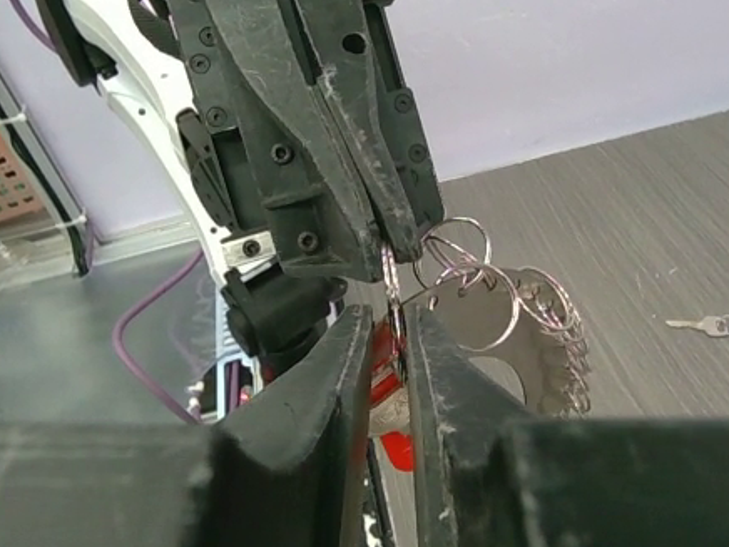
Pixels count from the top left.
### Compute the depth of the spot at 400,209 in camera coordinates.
163 mm

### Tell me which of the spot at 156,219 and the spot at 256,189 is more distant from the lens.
the spot at 156,219

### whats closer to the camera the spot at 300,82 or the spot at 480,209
the spot at 300,82

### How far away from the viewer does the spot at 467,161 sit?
861 mm

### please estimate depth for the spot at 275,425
82 mm

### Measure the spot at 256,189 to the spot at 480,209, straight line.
582 mm

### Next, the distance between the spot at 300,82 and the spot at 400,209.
53 mm

